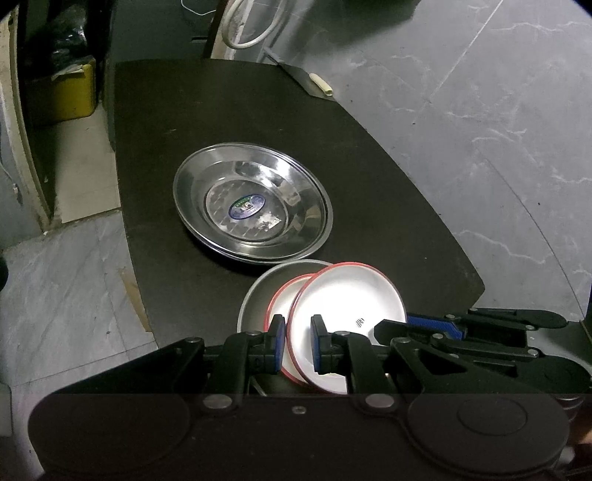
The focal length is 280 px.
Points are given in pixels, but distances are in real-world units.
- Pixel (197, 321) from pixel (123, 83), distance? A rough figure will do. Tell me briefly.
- Roughly 44 cm.
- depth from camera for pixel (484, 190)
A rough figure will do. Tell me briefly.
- 39 cm.
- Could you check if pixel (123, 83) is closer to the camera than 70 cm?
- Yes.
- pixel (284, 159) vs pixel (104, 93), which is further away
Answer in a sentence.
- My answer is pixel (104, 93).
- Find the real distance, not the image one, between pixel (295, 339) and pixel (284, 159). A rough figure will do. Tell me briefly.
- Around 23 cm.
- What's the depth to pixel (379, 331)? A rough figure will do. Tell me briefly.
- Maybe 18 cm.
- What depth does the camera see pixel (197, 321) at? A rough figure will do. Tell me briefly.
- Around 21 cm.
